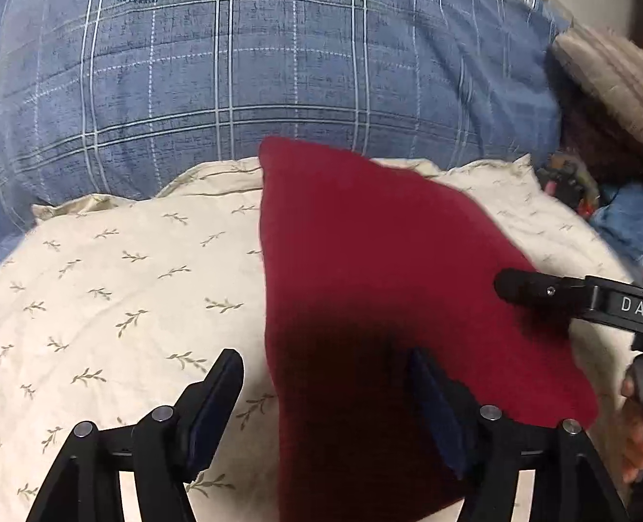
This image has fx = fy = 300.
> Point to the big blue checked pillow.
(234,64)
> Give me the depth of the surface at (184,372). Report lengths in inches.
7.0 inches
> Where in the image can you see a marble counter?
I can't tell, because I don't see any marble counter.
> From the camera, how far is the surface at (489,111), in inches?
15.9 inches
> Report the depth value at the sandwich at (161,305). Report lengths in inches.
No sandwich in view, so I can't say.
